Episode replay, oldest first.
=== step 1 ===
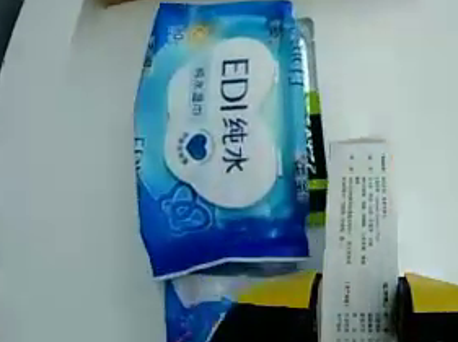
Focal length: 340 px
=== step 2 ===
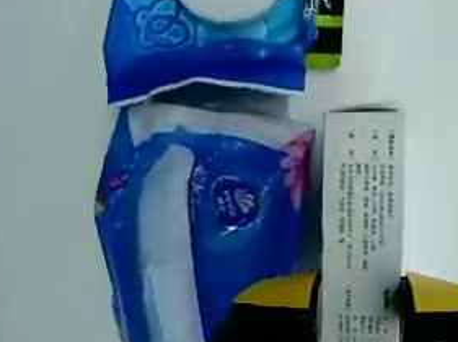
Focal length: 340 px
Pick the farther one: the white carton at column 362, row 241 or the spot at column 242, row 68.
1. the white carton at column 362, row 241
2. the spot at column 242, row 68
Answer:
2. the spot at column 242, row 68
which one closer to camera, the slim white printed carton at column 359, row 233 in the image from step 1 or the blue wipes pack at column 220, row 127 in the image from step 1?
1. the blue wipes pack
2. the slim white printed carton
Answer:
2. the slim white printed carton
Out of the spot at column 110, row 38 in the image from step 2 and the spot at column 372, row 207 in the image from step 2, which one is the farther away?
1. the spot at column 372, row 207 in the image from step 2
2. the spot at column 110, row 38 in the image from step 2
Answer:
2. the spot at column 110, row 38 in the image from step 2
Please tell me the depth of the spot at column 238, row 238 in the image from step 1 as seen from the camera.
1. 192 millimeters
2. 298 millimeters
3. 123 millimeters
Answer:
1. 192 millimeters
